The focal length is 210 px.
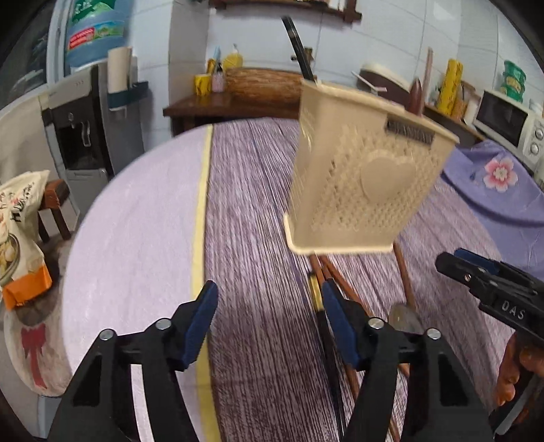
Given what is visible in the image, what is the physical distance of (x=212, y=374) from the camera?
11.6 centimetres

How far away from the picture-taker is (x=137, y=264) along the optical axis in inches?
6.81

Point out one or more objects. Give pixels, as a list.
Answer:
- black handle [299,45]

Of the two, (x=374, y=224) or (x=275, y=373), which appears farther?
(x=374, y=224)

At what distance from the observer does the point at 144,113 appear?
70.6 cm

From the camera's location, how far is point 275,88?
632 mm

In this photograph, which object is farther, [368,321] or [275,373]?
[275,373]

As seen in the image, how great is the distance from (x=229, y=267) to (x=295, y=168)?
11.0cm

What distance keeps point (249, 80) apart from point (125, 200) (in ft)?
2.018

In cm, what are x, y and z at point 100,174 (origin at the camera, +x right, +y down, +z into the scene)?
(-65.5, -18.6, 59.2)

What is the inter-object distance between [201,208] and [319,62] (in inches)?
42.17

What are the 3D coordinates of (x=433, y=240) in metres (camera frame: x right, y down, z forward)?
(0.244, 0.027, 0.247)

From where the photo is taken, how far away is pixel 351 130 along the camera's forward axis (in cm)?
12.0

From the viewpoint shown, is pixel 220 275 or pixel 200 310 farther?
pixel 220 275

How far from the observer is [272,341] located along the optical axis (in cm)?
14.1

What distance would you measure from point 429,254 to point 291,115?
61.1 centimetres

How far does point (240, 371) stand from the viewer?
0.121m

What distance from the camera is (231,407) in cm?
9.9
